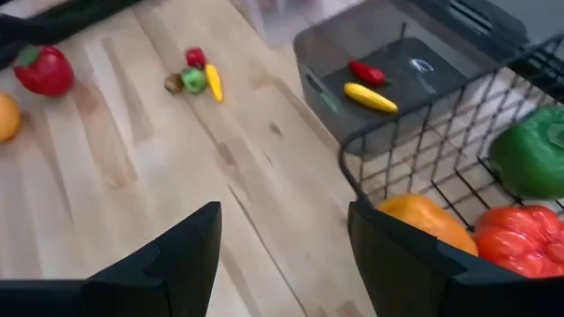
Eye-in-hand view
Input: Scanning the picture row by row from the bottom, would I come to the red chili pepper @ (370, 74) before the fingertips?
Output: no
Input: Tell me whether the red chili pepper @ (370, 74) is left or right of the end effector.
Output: right
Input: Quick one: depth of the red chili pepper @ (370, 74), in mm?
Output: 366
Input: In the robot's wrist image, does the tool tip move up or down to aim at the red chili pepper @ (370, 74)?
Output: up
